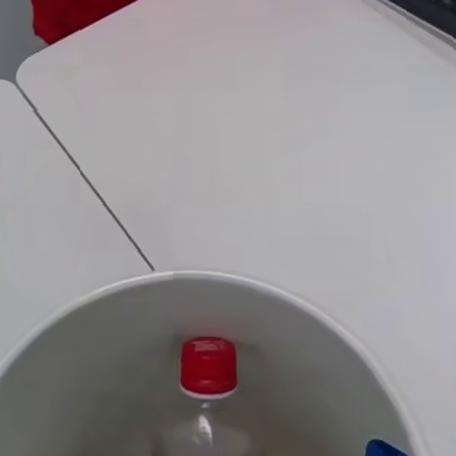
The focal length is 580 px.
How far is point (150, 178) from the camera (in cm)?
61.6
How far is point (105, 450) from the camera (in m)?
0.399
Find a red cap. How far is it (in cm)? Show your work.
Position in the image: (207, 363)
Edges: (209, 337), (209, 395)
Size in the image = 395 - 337 = 58 px
True size ≈ 3.2 cm
Depth = focal length * true size / size in the image = 580 * 3.2 / 58 = 32.0 cm
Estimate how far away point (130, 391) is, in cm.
36.7
